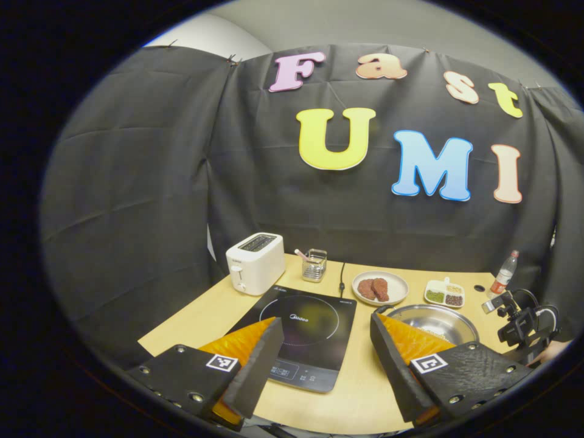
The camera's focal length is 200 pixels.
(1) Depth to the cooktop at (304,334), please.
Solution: About 0.392 metres.
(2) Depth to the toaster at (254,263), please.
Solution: About 0.602 metres.
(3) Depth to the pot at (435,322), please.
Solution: About 0.370 metres.
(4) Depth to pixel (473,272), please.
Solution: About 0.615 metres.
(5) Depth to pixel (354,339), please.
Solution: About 0.403 metres.
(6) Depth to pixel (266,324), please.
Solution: About 0.138 metres.
